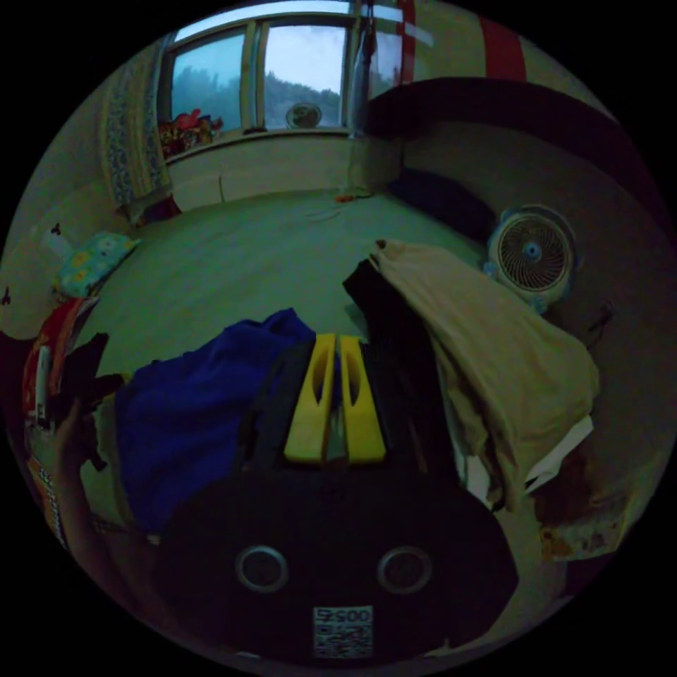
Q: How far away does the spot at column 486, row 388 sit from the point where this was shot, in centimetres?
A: 25.5 centimetres
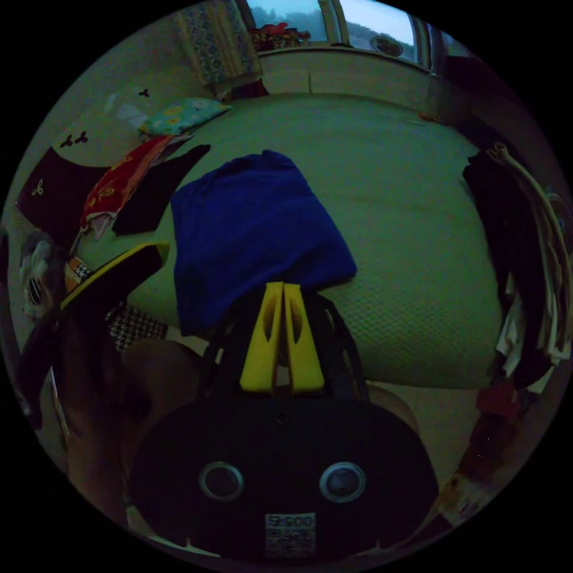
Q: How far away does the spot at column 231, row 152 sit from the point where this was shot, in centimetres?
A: 63.1 centimetres
